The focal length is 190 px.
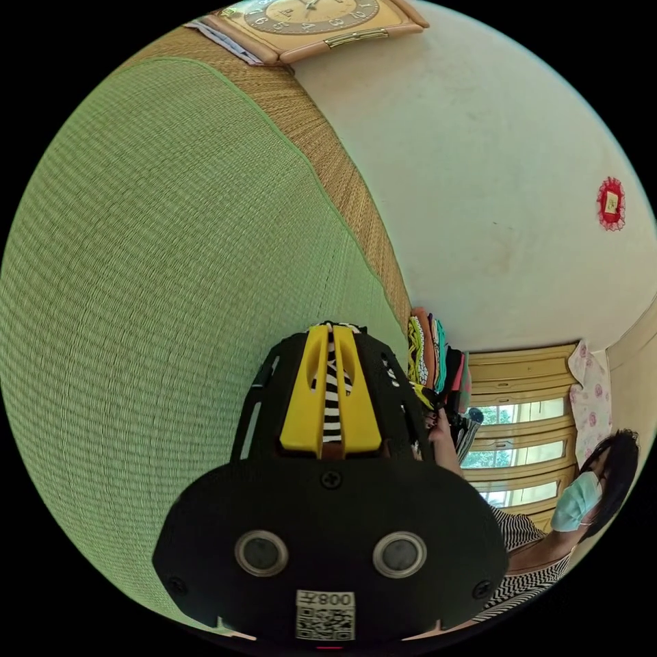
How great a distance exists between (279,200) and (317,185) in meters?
0.11

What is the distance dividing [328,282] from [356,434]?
23.0cm

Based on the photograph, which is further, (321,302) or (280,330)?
(321,302)

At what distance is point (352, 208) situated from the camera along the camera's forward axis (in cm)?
35.8

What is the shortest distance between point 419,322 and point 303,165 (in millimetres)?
801

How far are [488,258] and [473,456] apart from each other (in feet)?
4.79

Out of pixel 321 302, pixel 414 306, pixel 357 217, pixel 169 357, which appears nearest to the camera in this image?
pixel 169 357

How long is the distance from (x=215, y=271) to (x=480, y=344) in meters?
1.67

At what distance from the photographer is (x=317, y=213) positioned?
9.78 inches

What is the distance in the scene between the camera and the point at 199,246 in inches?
4.56

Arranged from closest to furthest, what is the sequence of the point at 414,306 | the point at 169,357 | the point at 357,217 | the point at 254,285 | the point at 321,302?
the point at 169,357 < the point at 254,285 < the point at 321,302 < the point at 357,217 < the point at 414,306

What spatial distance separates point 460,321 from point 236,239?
1212mm

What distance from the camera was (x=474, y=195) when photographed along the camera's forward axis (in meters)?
0.37

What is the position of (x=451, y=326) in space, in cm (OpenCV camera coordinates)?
(74.6, -5.6, 108.0)

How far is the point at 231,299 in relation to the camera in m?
0.14

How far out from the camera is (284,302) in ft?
0.64

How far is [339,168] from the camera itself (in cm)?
31.8

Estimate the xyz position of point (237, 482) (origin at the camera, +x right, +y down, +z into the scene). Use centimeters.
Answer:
(-2.9, 4.4, 4.4)

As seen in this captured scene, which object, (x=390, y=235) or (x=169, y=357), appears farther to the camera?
(x=390, y=235)

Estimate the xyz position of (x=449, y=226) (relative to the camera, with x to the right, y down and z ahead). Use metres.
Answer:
(0.379, -0.351, 0.497)

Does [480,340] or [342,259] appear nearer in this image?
[342,259]

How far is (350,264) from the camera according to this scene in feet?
1.08

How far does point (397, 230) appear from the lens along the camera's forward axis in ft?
1.89
